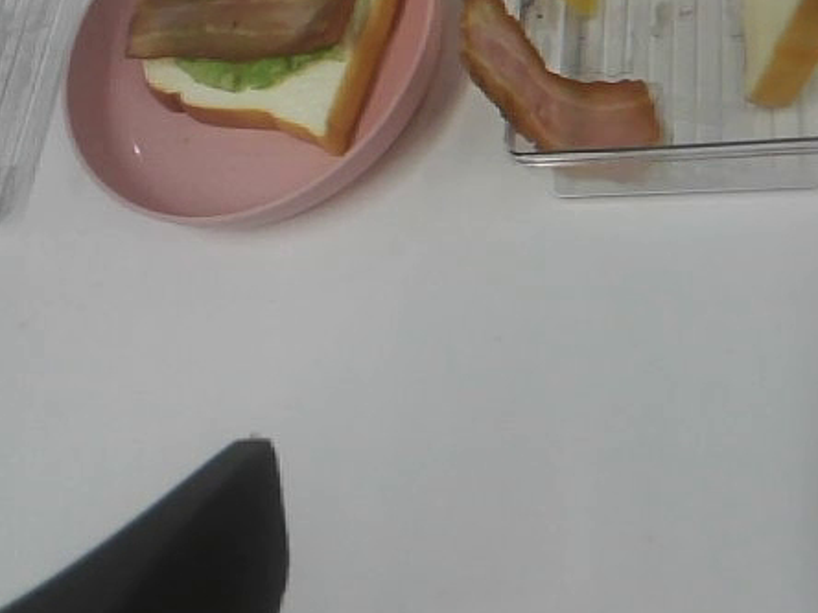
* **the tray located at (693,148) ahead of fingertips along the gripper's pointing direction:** 9.4in
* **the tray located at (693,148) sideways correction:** 2.4in right
